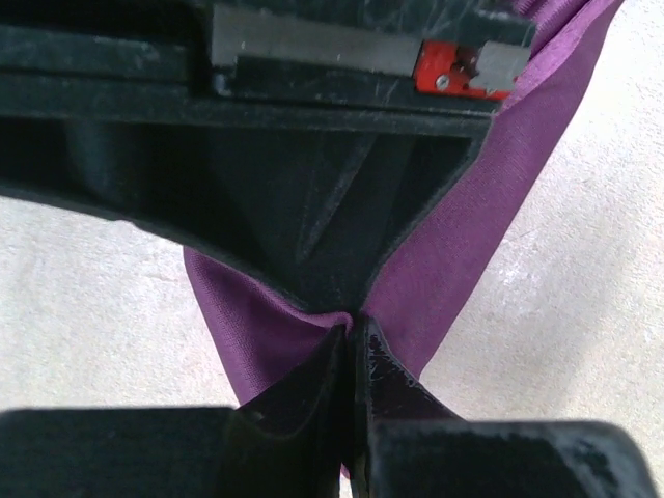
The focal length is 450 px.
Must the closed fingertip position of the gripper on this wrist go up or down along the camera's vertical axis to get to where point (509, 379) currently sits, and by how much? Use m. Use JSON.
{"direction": "down", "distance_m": 0.022}

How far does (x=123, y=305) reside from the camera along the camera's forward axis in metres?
0.161

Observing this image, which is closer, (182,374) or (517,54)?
(517,54)

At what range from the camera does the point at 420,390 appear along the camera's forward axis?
8.8cm

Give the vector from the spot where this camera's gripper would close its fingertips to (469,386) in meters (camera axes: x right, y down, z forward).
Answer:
(0.043, 0.025, 0.013)

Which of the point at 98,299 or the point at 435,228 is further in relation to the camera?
the point at 98,299

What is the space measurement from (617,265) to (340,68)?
13.0 centimetres

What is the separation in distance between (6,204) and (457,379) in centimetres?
16.2

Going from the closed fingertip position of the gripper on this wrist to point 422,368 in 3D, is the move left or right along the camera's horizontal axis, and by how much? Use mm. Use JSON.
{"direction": "right", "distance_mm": 24}

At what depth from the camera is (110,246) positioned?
0.155m

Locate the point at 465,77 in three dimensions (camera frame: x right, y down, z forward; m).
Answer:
(0.021, -0.027, 0.068)

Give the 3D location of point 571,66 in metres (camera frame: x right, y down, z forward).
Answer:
(0.071, -0.054, 0.125)

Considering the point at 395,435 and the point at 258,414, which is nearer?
the point at 395,435

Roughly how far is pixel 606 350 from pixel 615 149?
0.072 metres

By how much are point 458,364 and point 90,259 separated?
0.432ft

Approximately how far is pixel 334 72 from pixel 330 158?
2.5cm

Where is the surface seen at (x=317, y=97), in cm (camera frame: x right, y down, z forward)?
(-0.2, -2.2, 6.4)

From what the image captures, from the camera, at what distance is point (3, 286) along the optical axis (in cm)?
16.2

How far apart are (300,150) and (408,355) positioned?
0.092m

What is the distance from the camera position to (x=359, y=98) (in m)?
0.066

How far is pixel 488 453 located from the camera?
31 mm

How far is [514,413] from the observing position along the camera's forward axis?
16.3 cm

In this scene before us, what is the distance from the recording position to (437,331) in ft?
0.496

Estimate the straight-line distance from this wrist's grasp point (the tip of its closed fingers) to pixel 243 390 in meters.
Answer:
0.045

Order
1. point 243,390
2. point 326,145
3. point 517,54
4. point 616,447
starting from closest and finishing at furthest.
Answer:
point 616,447 < point 517,54 < point 326,145 < point 243,390

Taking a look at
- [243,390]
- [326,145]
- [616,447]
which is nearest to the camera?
[616,447]

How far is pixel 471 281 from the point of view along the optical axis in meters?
0.146
